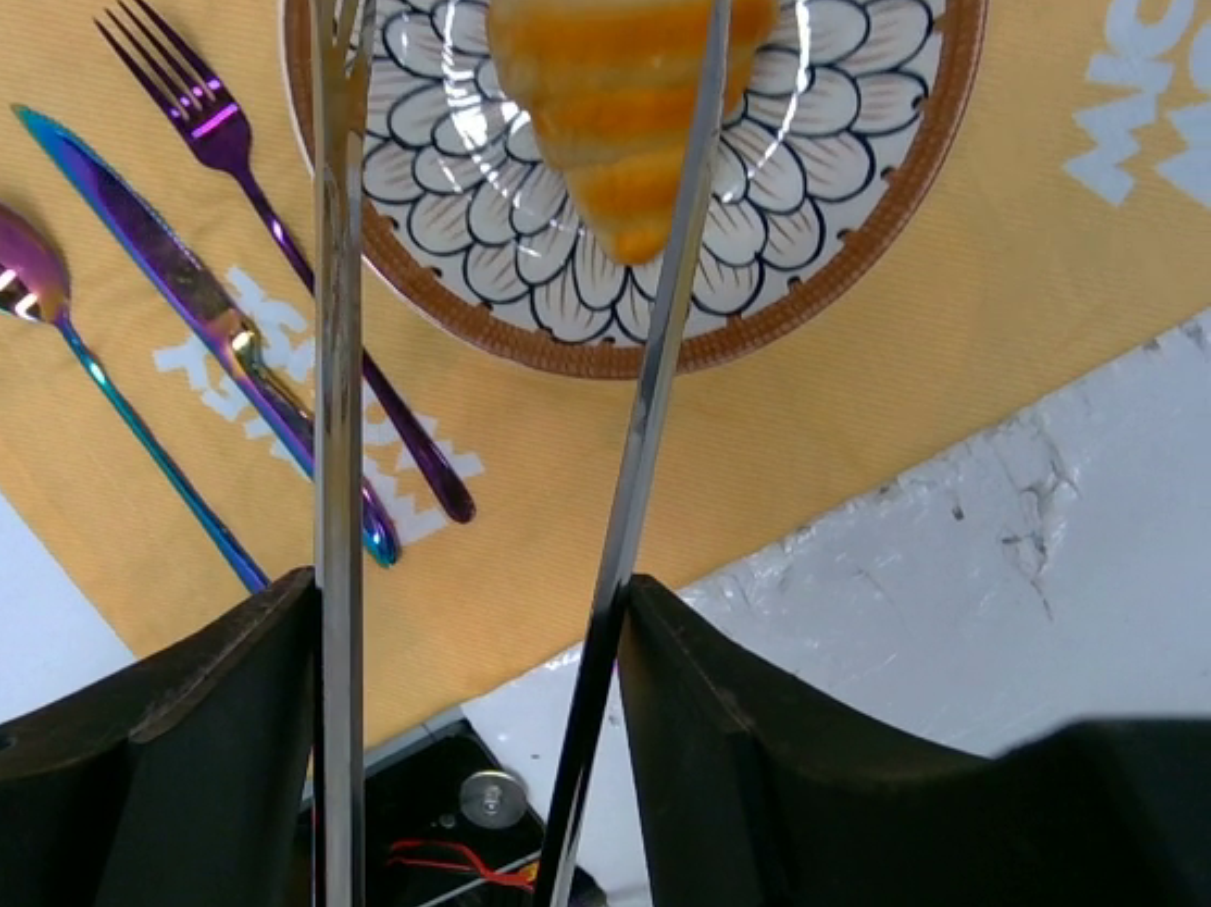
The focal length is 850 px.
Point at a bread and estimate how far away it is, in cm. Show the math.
Location: (594, 35)
Opposite edges: (500, 81), (693, 113)
Span in pixels = √((693 − 500)² + (113 − 81)²) = 196 px
Actual span ≈ 5.7 cm
Depth = focal length × actual span ÷ span in pixels = 850 × 5.7 ÷ 196 = 24.7 cm
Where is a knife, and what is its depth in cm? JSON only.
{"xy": [170, 264], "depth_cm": 31.4}
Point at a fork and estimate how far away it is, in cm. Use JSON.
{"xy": [179, 79], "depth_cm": 29.3}
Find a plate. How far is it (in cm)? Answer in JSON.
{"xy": [846, 118], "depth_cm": 26.6}
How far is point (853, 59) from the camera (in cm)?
26.2
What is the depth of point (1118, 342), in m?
0.291
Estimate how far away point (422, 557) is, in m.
0.344
